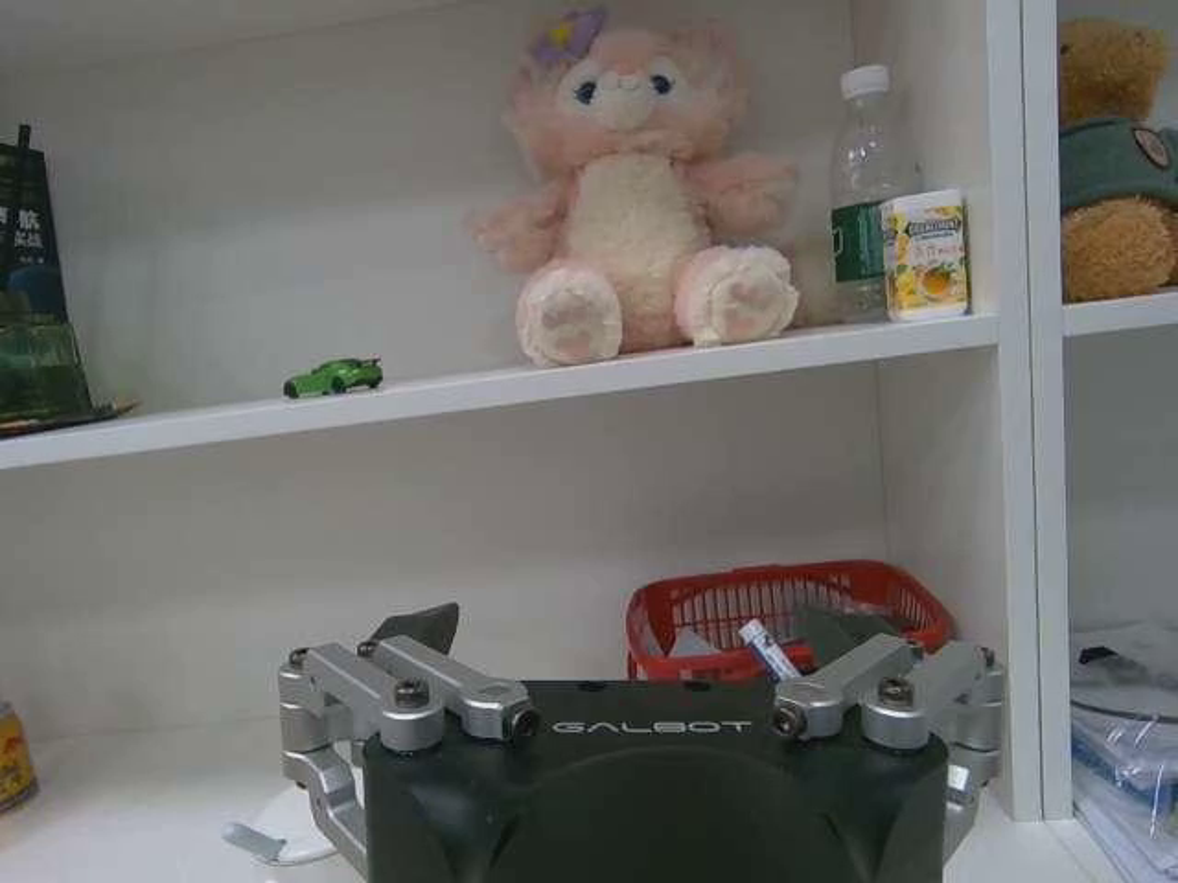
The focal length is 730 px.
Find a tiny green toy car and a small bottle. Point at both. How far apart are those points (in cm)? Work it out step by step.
Tiny green toy car: pixel (337, 376), depth ≈ 52.6 cm
Small bottle: pixel (873, 170), depth ≈ 51.2 cm
Difference across the image ≈ 41.1 cm
Depth difference = 52.6 - 51.2 = 1.4 cm
Total distance = sqrt(difference across the image^2 + depth difference^2) = sqrt(41.1^2 + 1.4^2) = 41.1 cm
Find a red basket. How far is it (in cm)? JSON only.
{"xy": [709, 606], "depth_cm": 71.5}
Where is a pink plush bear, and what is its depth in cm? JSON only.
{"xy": [623, 118], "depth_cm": 53.2}
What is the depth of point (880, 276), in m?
0.515
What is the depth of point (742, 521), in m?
0.707
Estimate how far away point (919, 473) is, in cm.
59.3
